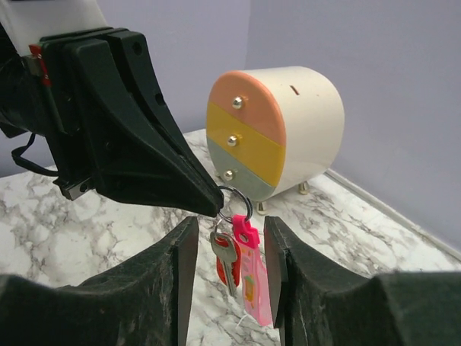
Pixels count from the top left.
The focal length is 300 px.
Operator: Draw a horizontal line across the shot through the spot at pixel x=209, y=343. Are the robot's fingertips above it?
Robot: Yes.
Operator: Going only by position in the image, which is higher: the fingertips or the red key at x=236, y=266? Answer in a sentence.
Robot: In the image, the fingertips appear higher than the red key at x=236, y=266.
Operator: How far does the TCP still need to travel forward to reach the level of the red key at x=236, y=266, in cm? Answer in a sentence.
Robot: Depth-wise, along the approach, the red key at x=236, y=266 lies in front of the fingers by 0.9 centimetres.
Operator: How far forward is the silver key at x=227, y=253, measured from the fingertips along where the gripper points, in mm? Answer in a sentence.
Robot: The remaining forward travel before the fingers are even with the silver key at x=227, y=253 is 14 millimetres.
